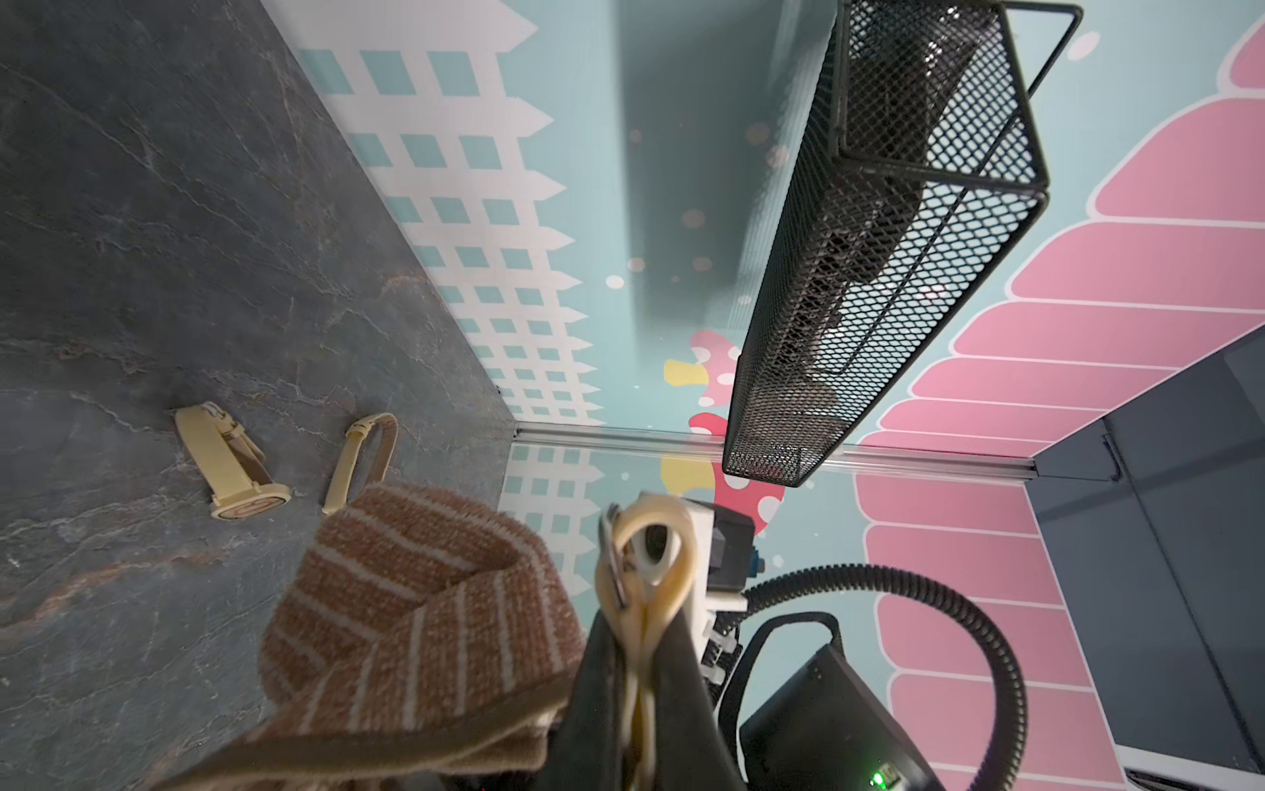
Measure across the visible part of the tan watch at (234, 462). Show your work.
True size: about 6.6 cm
Edges: (209, 401), (256, 514)
Size in the image = sqrt((256 - 209)^2 + (514 - 401)^2) = 122 px
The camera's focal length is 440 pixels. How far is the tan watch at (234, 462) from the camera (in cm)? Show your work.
Depth = focal length * true size / size in the image = 440 * 6.6 / 122 = 23.8 cm
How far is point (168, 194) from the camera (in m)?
0.216
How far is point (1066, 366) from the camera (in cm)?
56.9
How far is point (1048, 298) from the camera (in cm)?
47.5
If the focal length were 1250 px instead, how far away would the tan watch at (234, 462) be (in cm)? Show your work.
Depth = focal length * true size / size in the image = 1250 * 6.6 / 122 = 67.6 cm
